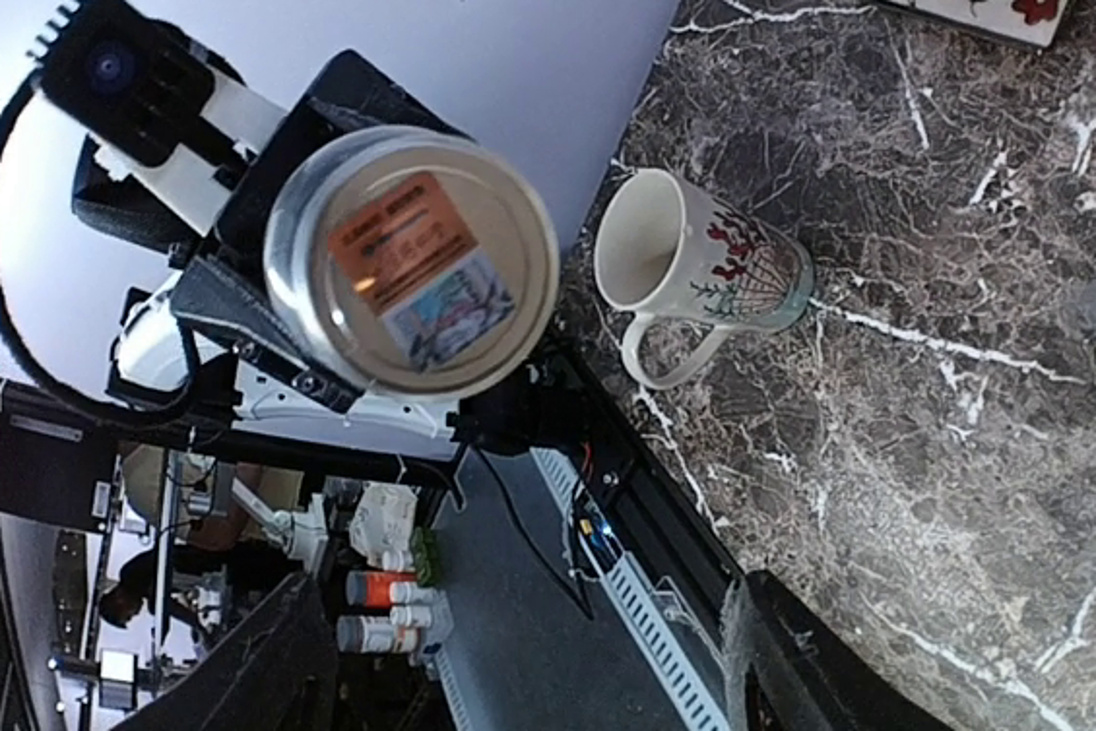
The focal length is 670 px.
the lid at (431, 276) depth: 9.3 centimeters.
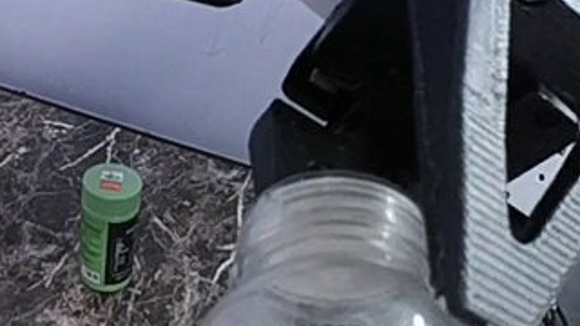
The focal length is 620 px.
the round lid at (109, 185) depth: 47.9 centimeters.
